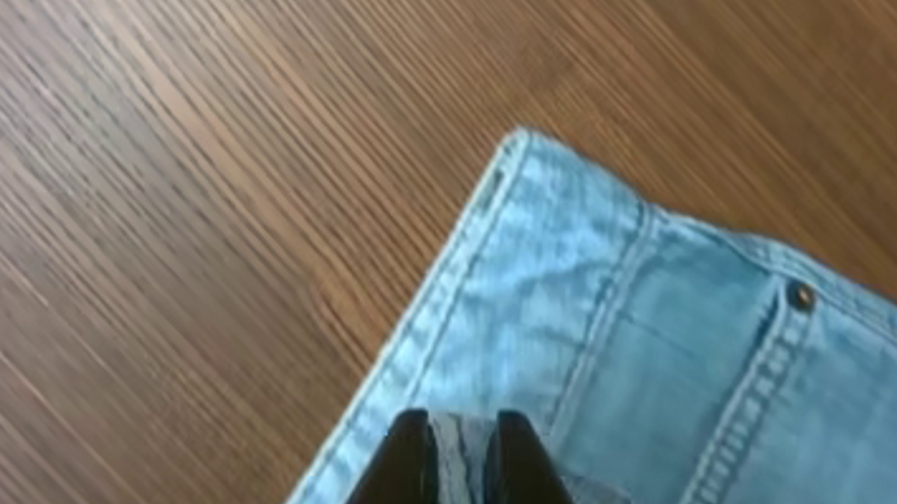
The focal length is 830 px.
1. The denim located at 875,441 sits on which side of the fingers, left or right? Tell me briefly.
Right.
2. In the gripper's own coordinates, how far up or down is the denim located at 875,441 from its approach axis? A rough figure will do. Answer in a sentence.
Move 10cm down.
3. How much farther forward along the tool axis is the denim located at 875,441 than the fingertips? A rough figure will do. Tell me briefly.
The denim located at 875,441: 11cm.
